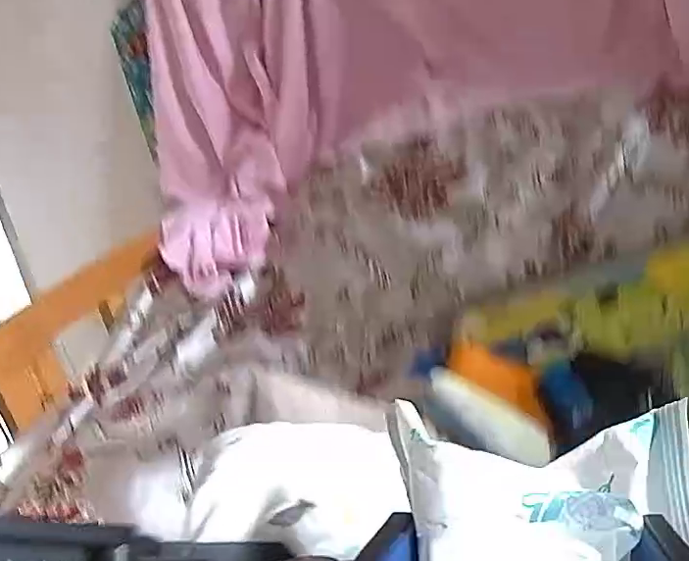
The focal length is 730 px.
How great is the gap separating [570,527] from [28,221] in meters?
1.817

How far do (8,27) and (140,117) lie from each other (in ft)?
1.576

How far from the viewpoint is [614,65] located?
116.2cm

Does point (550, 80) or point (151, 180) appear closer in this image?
point (550, 80)

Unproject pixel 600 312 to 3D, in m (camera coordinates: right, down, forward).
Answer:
(0.248, 0.030, 0.678)

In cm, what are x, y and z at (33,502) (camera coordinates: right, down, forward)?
(-26.3, 16.8, 53.8)

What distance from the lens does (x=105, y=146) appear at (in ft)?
5.235

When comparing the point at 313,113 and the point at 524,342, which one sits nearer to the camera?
the point at 524,342

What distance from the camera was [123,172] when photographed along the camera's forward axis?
159.5 cm

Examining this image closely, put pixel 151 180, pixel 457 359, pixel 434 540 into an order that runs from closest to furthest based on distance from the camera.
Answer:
pixel 434 540
pixel 457 359
pixel 151 180

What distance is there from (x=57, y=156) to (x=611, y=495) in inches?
68.01

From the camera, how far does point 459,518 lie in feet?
0.418

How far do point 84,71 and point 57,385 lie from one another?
956 millimetres

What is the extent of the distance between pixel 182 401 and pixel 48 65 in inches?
49.34

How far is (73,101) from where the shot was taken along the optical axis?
62.80 inches

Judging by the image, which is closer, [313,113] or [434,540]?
[434,540]

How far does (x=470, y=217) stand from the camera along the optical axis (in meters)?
0.886

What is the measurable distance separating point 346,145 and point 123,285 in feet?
1.322

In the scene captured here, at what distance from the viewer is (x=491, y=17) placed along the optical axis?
3.985ft

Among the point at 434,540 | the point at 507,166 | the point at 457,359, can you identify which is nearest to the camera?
the point at 434,540

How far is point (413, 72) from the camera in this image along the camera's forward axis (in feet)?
4.092

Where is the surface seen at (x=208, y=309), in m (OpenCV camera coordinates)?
(-0.172, 0.033, 0.903)

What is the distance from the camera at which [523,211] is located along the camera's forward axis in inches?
33.70
